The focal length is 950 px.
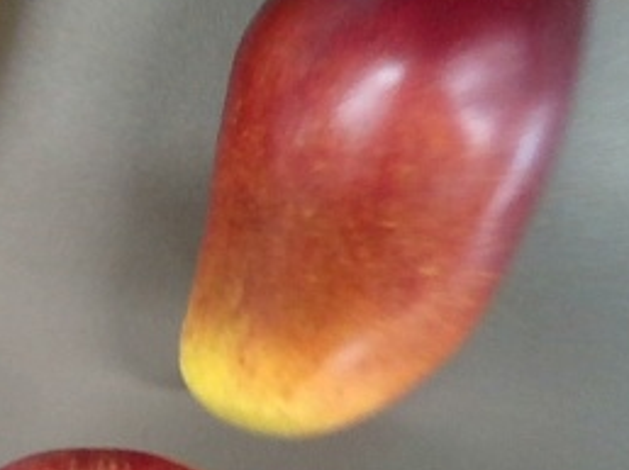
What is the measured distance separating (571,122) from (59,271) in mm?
128

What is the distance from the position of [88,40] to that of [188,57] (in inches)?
0.93

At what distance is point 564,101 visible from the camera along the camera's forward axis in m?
0.195

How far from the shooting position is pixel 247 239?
7.50 inches

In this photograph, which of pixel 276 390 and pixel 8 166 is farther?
pixel 8 166

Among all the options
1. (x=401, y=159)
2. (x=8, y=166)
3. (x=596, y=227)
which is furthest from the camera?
(x=596, y=227)

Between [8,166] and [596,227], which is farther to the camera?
[596,227]

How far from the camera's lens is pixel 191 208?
23.1cm

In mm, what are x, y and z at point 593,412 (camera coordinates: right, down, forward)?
(71, 47, 254)

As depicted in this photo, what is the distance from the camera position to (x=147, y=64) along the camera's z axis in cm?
22.4

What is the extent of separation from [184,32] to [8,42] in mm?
41

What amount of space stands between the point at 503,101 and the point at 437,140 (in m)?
0.014

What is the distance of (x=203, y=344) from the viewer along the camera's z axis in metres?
0.200

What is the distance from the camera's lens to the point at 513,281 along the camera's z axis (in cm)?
24.6

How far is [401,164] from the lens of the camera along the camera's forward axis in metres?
0.181

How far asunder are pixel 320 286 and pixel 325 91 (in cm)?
3.6

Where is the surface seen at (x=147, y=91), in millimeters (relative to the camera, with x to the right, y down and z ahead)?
(-40, -34, 225)

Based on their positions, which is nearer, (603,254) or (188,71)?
(188,71)

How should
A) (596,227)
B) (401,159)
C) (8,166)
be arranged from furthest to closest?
(596,227), (8,166), (401,159)

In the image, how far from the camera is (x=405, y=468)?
0.817 feet

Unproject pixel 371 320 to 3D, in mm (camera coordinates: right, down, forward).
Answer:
(11, 17, 189)

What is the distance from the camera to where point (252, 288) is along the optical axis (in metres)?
0.191
